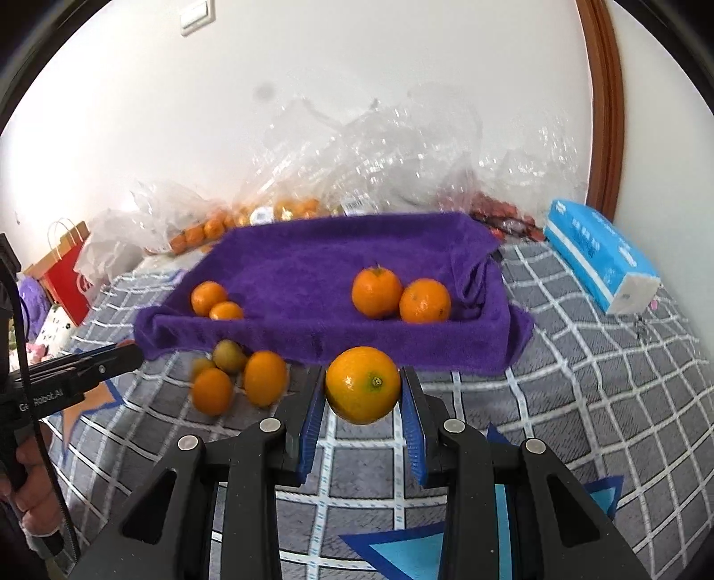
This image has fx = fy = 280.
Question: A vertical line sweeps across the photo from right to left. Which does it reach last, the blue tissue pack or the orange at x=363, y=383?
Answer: the orange

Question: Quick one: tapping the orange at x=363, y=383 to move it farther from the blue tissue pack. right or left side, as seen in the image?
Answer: right

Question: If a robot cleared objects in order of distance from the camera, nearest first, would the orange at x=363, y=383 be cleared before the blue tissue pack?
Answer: yes

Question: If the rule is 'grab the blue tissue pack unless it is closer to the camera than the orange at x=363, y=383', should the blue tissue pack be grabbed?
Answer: yes

